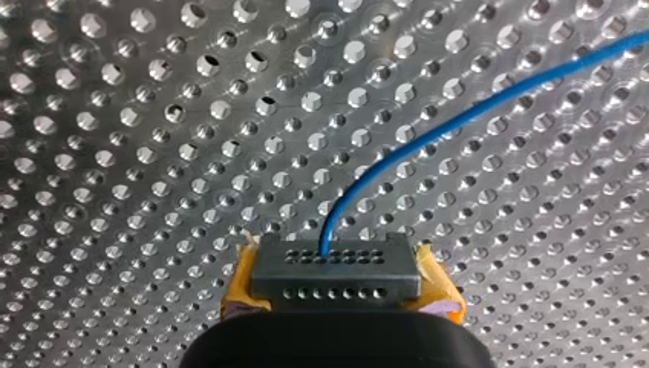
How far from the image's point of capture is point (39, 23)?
0.180 metres

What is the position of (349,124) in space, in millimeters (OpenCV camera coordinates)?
(10, -32, 206)

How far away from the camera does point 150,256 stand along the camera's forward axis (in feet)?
0.848

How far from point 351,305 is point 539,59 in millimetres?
135

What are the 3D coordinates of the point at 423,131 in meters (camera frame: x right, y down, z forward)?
(0.044, -0.030, 0.208)

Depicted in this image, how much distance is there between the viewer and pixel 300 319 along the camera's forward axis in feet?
0.269

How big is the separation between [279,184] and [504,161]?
108 millimetres

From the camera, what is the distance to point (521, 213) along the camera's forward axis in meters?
0.238

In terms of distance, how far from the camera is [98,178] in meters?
0.226

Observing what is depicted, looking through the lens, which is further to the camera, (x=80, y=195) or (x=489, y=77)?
(x=80, y=195)

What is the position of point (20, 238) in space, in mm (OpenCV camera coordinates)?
(-166, 22, 250)

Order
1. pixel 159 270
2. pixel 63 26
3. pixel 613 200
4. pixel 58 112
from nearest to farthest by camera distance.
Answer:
pixel 63 26 → pixel 58 112 → pixel 613 200 → pixel 159 270

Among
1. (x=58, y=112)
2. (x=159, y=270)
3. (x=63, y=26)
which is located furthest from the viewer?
(x=159, y=270)

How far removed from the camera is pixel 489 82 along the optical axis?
0.194 metres

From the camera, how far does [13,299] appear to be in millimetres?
282

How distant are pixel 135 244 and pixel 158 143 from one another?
0.228ft

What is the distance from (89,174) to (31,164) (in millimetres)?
27

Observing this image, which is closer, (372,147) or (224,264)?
(372,147)

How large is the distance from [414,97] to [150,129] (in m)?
0.118

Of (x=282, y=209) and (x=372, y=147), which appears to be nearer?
(x=372, y=147)

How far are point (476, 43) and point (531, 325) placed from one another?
0.194 meters

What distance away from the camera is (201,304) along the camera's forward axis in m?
0.284

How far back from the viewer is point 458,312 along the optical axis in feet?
0.388
